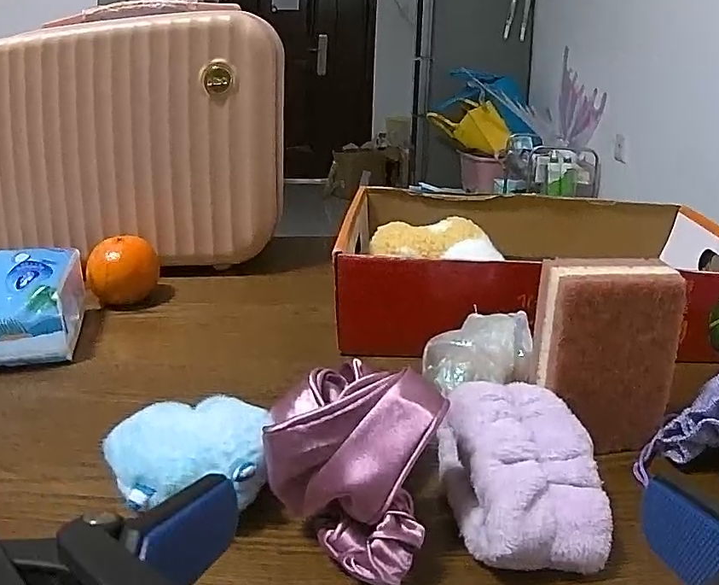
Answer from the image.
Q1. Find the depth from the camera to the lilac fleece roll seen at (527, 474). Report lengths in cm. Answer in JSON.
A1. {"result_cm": 23.9}

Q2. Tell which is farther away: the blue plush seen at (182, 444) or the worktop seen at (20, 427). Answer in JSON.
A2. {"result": "worktop"}

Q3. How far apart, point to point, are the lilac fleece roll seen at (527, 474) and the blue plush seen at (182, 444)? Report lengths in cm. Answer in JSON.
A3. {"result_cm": 14.6}

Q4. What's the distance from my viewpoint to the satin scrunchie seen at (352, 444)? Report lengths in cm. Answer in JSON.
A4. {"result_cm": 23.3}

